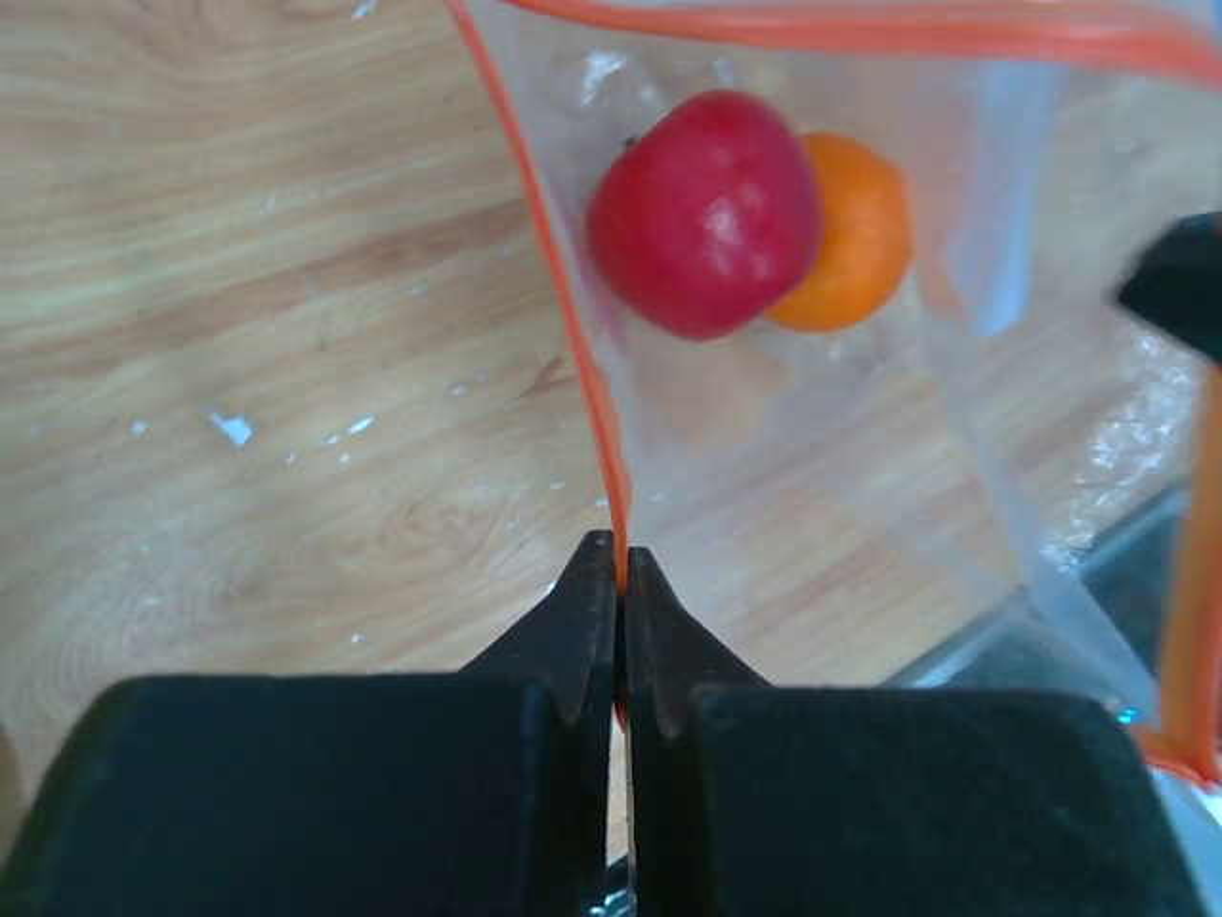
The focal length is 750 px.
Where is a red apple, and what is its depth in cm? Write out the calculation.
Position in the image: (701, 220)
Opposite edges: (619, 296), (799, 142)
Apparent size = sqrt((799 - 619)^2 + (296 - 142)^2) = 237 px
True size: about 7.8 cm
Distance from the camera = focal length * true size / apparent size = 750 * 7.8 / 237 = 24.7 cm
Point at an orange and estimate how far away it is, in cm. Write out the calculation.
Position in the image: (863, 256)
Opposite edges: (830, 331), (867, 147)
Apparent size = sqrt((867 - 830)^2 + (331 - 147)^2) = 188 px
True size: about 6.9 cm
Distance from the camera = focal length * true size / apparent size = 750 * 6.9 / 188 = 27.5 cm
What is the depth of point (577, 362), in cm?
30.7
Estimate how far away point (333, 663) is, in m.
0.272
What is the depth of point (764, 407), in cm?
34.4
